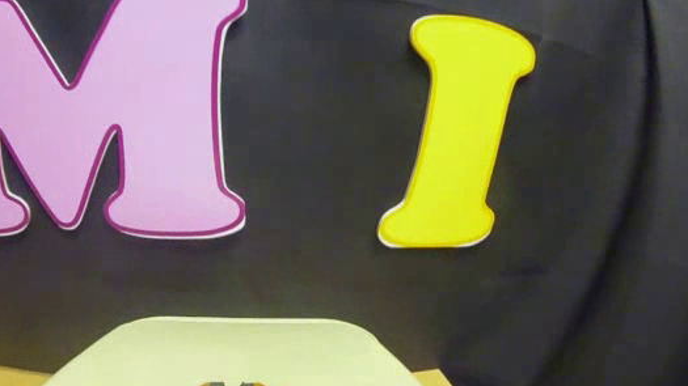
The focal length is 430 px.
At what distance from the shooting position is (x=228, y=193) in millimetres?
406

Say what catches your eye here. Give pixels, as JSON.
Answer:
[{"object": "cream plastic bin lid", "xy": [241, 361]}]

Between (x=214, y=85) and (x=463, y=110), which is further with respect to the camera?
(x=463, y=110)

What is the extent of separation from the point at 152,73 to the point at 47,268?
0.931 feet

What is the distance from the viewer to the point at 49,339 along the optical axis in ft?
1.42

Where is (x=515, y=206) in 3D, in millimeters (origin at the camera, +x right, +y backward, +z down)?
(220, -503, 16)

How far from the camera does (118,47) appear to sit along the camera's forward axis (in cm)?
32.8

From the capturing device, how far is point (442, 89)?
0.42 meters

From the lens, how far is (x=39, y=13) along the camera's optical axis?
29.3cm

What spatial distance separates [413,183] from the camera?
454 mm

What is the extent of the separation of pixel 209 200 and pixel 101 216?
0.384 feet

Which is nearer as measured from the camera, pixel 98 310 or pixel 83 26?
pixel 83 26

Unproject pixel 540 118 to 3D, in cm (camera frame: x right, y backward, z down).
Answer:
(24.5, -46.9, -10.1)

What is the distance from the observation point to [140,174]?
37.6cm

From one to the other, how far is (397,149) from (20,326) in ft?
1.78

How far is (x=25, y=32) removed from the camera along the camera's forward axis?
0.29 meters

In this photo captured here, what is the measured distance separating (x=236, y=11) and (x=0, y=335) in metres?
0.57

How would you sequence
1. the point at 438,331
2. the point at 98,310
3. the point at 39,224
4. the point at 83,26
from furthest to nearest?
1. the point at 438,331
2. the point at 98,310
3. the point at 39,224
4. the point at 83,26
